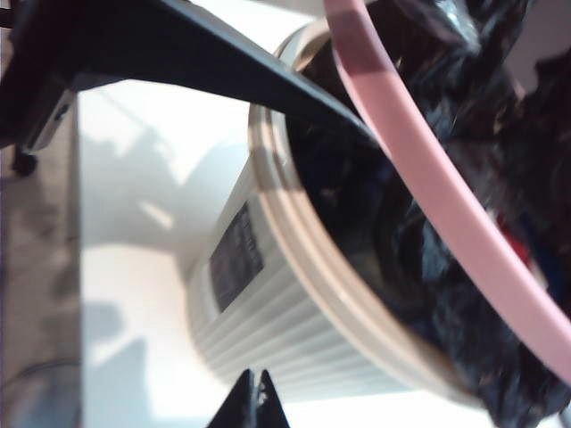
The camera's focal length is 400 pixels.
the crinkled black garbage bag at pixel [506, 143] forward offset from the gripper tips along the gripper's axis = 15cm
the crinkled black garbage bag at pixel [506, 143] offset left or right of the jaws = 12cm to the right
